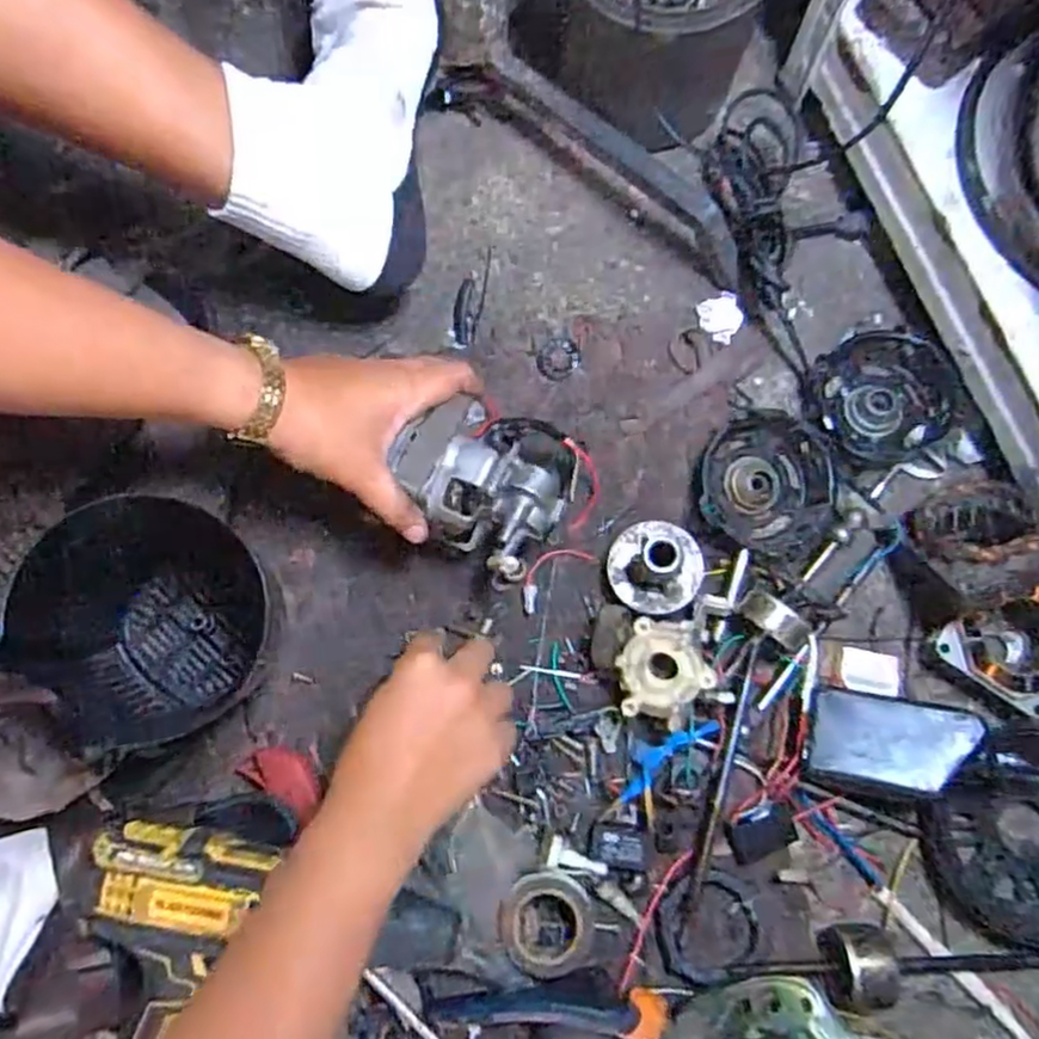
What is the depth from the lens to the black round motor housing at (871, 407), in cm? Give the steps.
Edge pixels: (804, 398), (958, 398)
True size across the view ≈ 10.2 cm
Size in pixels = 958 − 804 = 154 px
Focal length ≈ 790 px
Depth = focal length × true size / size in pixels = 790 × 10.2 / 154 = 52.3 cm
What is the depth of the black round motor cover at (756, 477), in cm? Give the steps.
Edge pixels: (772, 410), (772, 561)
True size across the view ≈ 9.6 cm
Size in pixels = 561 − 410 = 151 px
Depth = focal length × true size / size in pixels = 790 × 9.6 / 151 = 50.2 cm
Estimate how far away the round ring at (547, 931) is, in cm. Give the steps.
Edge pixels: (547, 870), (547, 979)
True size across the view ≈ 6.3 cm
Size in pixels = 979 − 870 = 109 px
Depth = focal length × true size / size in pixels = 790 × 6.3 / 109 = 45.7 cm
